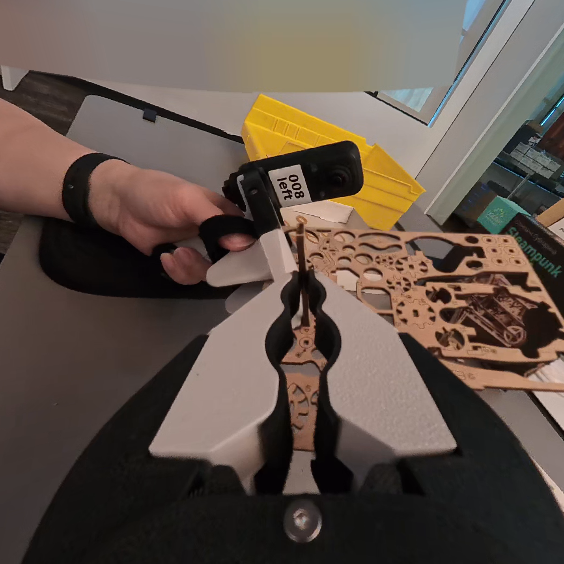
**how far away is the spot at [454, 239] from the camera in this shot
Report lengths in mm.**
Depth: 222 mm.

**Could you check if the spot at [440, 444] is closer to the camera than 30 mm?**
no

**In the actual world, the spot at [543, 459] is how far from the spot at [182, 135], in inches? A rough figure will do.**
roughly 28 in

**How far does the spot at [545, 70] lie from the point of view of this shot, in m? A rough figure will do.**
Close to 2.67 m.

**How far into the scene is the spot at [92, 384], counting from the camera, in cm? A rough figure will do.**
It's roughly 22 cm from the lens.

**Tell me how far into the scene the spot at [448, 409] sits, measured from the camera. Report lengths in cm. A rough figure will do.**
7 cm, roughly.

